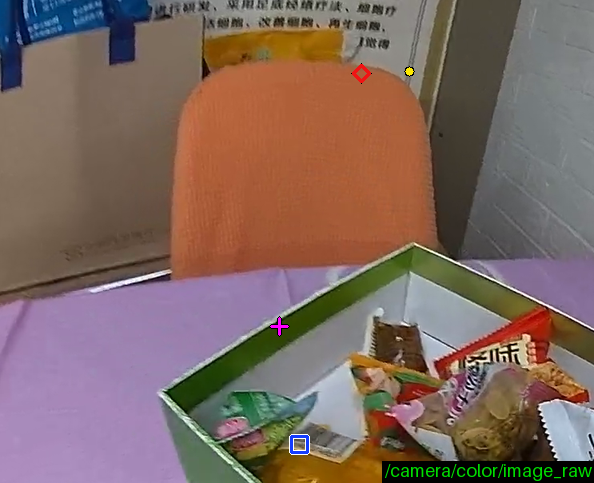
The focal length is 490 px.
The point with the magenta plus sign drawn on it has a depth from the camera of 0.269 meters.
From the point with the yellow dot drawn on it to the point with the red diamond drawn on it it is 0.358 meters.
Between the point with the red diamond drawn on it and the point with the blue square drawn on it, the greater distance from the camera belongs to the point with the red diamond drawn on it.
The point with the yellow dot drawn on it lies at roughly 0.984 meters from the camera.
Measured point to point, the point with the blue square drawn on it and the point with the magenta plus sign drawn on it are 0.071 meters apart.
